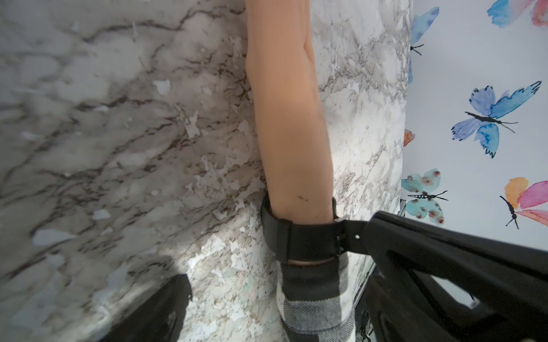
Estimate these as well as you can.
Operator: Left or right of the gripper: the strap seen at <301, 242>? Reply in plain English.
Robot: I'd say right.
